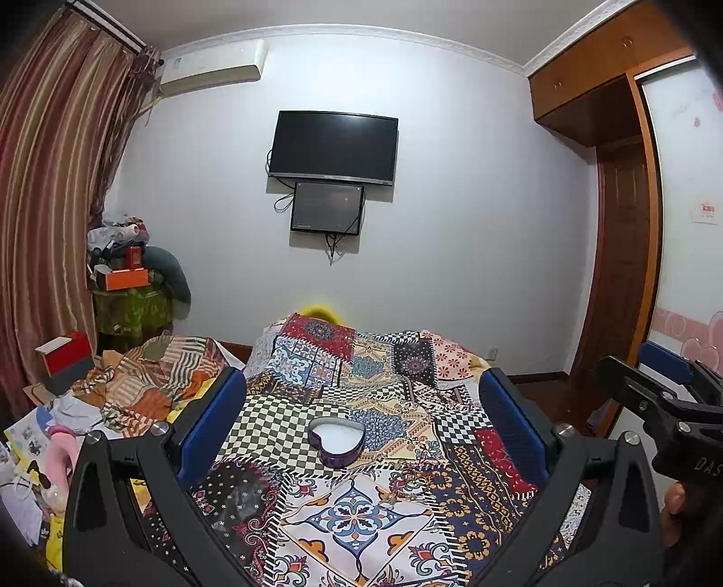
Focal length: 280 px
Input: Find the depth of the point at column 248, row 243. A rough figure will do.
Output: 159 centimetres
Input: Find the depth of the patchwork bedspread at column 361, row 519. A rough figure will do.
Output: 24 centimetres
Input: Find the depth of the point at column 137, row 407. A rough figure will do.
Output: 57 centimetres
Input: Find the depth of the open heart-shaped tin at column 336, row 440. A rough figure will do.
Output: 42 centimetres
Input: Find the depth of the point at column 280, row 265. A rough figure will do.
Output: 163 centimetres
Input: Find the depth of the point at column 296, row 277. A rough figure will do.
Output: 165 centimetres
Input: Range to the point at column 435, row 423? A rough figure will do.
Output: 48 centimetres
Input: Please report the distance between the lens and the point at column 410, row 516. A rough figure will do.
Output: 25 centimetres
